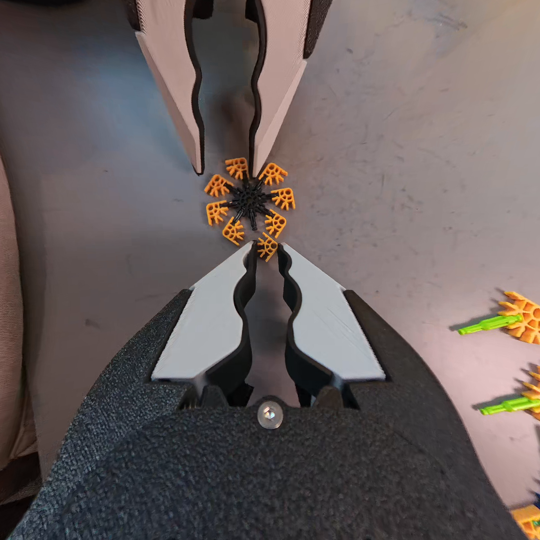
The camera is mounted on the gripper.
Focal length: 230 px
viewer distance to pixel (273, 396) = 15 centimetres.
estimated 3D distance, pixel (435, 143) to pixel (252, 144) = 12 centimetres.
depth at pixel (10, 170) = 16 centimetres.
pixel (417, 102) z-depth = 15 centimetres.
farther of pixel (435, 143) and pixel (252, 144) = Pixel (435, 143).
